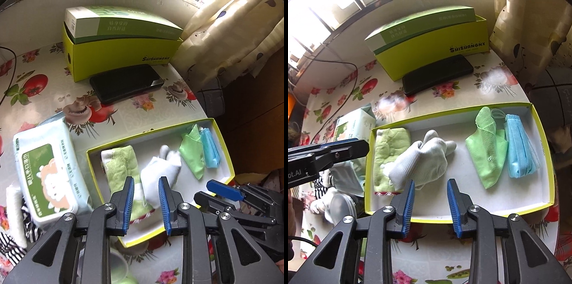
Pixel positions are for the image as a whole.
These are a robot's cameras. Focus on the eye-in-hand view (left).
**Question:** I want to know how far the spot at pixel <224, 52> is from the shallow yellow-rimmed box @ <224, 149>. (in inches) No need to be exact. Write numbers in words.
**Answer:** Twelve inches

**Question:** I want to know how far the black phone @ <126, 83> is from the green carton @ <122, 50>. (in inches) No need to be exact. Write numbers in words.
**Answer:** Three inches

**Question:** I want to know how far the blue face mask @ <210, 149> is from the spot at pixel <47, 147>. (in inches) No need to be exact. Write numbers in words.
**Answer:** Eleven inches

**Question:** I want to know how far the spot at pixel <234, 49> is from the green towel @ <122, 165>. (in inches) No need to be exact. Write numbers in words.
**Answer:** Nineteen inches

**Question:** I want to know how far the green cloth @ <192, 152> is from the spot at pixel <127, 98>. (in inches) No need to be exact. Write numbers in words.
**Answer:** Seven inches

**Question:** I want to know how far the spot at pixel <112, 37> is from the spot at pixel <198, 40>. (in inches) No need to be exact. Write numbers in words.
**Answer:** Ten inches

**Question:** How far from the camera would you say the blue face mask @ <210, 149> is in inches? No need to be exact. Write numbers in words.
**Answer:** Ten inches

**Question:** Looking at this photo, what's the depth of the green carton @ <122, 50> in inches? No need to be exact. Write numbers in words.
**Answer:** Nine inches

